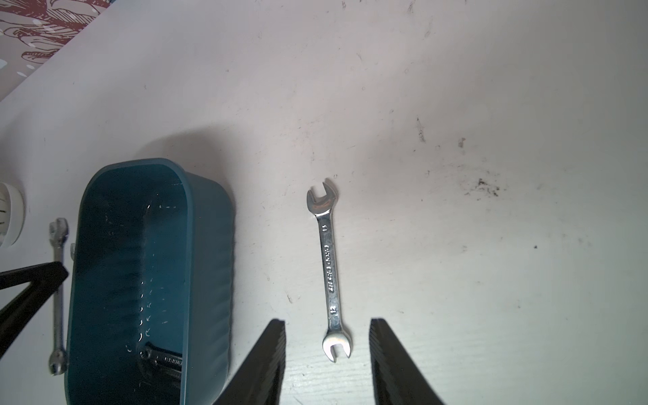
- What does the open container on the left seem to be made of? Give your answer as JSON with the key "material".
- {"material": "plastic"}
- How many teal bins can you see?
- Just one
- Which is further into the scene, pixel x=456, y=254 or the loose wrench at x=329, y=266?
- The loose wrench at x=329, y=266, by depth.
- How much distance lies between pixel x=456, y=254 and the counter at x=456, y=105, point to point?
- Around 11.5 centimeters, point to point.
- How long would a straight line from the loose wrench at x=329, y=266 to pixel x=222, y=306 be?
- Around 11.0 centimeters.
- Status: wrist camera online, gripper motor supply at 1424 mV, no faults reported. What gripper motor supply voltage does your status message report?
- The gripper motor supply is reported at 1424 mV.
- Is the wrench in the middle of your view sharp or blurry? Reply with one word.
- Sharp
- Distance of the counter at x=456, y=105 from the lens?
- It's roughly 19.0 centimeters from the lens.
